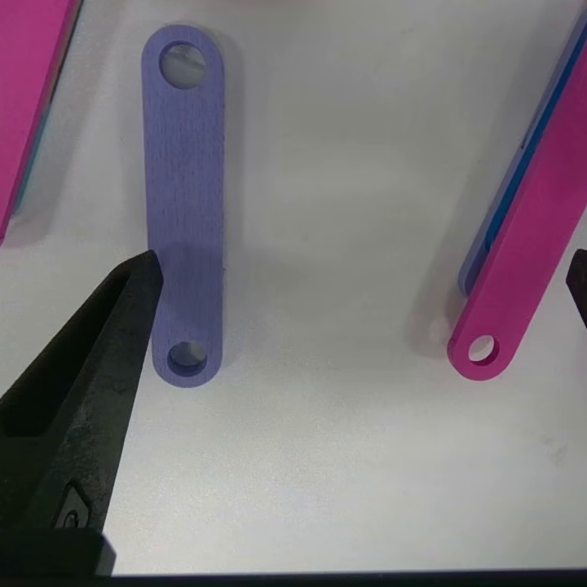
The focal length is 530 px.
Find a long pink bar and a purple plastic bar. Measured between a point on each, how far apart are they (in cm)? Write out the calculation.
Long pink bar: pixel (2, 43), depth ≈ 10.7 cm
Purple plastic bar: pixel (183, 112), depth ≈ 12.0 cm
Offset in the image plane ≈ 3.5 cm
Depth offset = 12.0 − 10.7 = 1.3 cm
Total distance = √(offset in the image plane² + depth offset²) = √(3.5² + 1.3²) = 3.7 cm
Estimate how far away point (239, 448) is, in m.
0.155
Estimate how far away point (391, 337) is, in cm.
15.6
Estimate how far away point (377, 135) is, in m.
0.138
